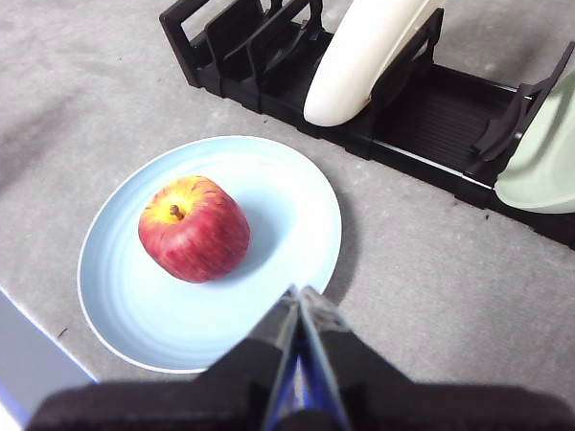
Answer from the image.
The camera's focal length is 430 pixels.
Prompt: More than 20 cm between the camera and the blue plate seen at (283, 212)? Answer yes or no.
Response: yes

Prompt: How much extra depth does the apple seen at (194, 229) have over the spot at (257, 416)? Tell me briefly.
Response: About 21.3 cm.

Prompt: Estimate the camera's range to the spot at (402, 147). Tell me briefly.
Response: Maybe 35.8 cm.

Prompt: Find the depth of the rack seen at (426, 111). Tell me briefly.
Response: Its depth is about 37.8 cm.

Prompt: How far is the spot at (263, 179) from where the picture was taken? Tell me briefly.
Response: Roughly 37.2 cm from the viewpoint.

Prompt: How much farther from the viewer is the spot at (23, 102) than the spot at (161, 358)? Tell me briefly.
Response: Close to 19.9 cm.

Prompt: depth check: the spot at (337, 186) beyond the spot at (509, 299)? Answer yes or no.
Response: yes

